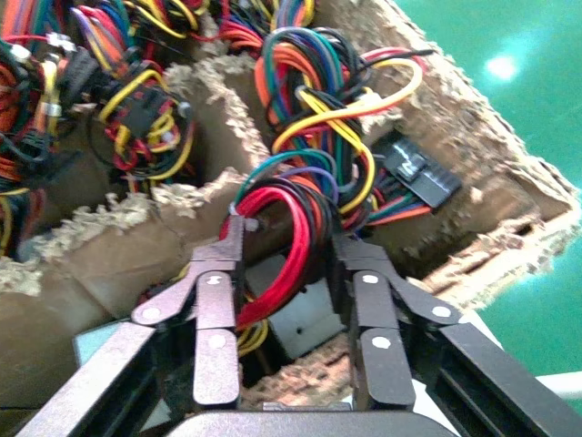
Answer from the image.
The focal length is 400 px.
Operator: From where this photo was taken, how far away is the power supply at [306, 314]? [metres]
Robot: Around 0.255 m.
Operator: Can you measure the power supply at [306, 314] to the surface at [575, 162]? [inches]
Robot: approx 59.5 in
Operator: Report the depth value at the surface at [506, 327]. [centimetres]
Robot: Looks like 113.7 cm.
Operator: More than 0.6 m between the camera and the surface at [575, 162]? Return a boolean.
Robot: true
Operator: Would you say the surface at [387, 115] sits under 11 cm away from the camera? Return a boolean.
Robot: false
